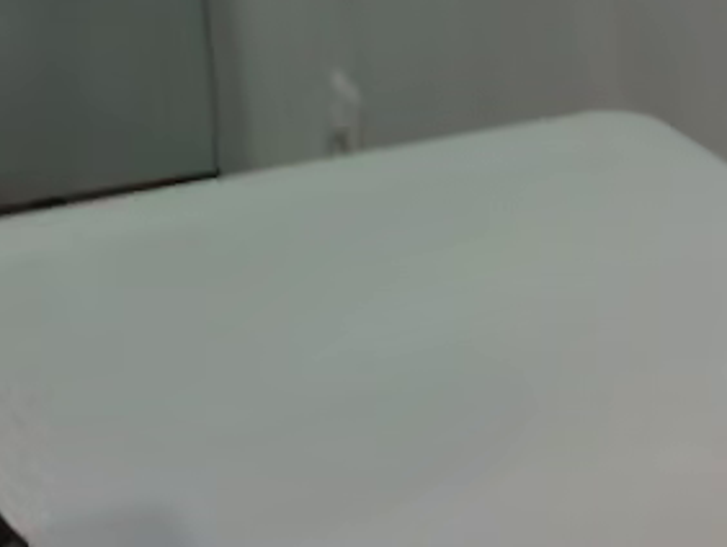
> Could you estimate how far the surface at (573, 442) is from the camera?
0.56 m
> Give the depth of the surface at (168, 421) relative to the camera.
0.56 m
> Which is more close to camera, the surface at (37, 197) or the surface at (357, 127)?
the surface at (357, 127)
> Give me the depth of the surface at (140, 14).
1.65 m
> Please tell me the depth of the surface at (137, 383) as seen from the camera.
0.59 m
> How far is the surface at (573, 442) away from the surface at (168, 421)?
0.14 m
